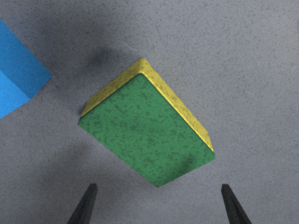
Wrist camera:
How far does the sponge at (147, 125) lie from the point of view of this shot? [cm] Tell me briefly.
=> The camera is separated from the sponge at (147, 125) by 14.6 cm.
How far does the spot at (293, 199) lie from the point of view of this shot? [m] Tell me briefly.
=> In this image, the depth of the spot at (293, 199) is roughly 0.240 m.
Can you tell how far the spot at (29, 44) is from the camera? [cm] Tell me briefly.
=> The z-distance from the camera to the spot at (29, 44) is 15.0 cm.
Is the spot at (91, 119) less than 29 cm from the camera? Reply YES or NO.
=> YES
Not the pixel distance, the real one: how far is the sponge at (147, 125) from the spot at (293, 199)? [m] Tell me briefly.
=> Going straight from the sponge at (147, 125) to the spot at (293, 199) covers 0.205 m.
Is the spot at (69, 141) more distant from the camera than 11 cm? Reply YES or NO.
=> YES
